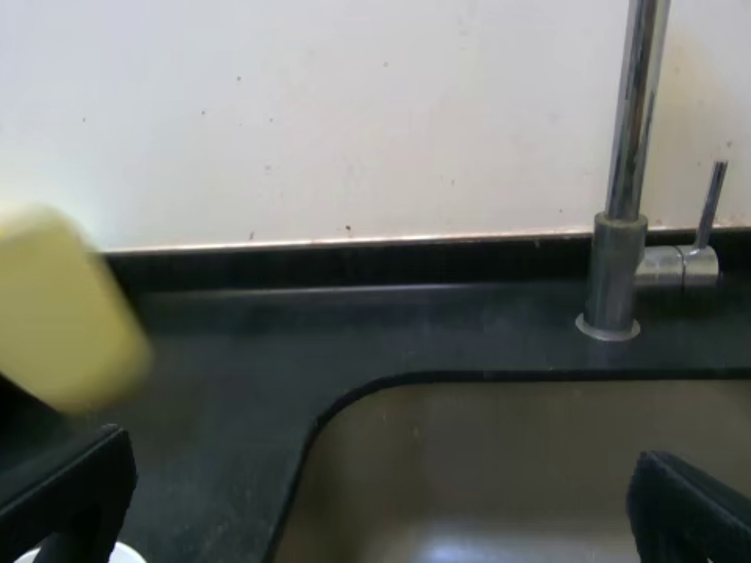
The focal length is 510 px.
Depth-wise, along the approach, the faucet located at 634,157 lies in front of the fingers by 311 millimeters.
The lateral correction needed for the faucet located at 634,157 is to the right.
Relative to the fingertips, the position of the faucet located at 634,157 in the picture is higher.
